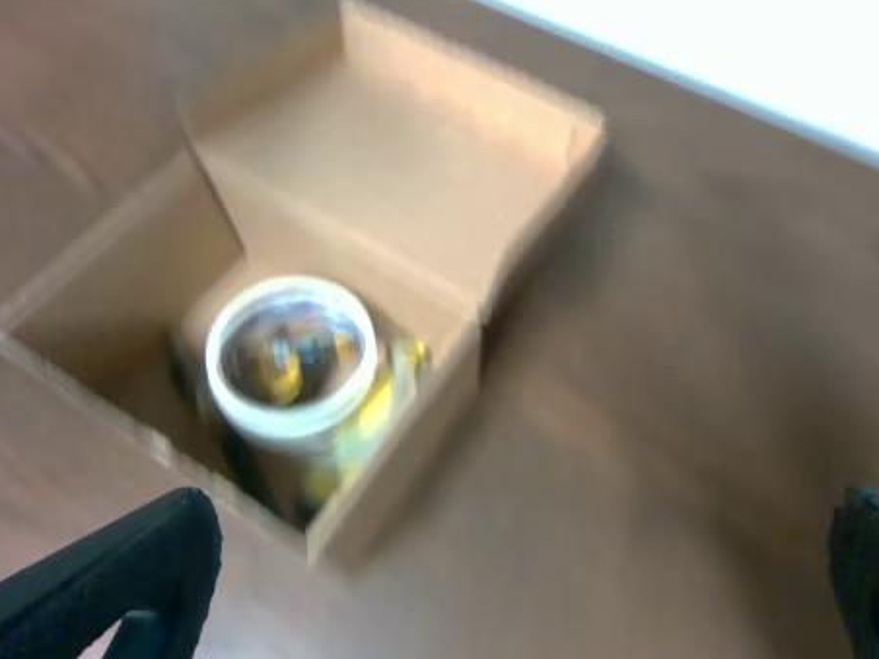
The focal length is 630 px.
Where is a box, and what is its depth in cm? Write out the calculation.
Location: (382, 166)
Edge pixels: (181, 153), (479, 351)
Size in the image = sqrt((479 - 181)^2 + (351 - 153)^2) = 358 px
Actual size: about 19.8 cm
Depth = focal length * actual size / size in the image = 630 * 19.8 / 358 = 34.8 cm
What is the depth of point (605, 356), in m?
0.420
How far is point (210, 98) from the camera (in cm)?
34.7
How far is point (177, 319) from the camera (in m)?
0.390
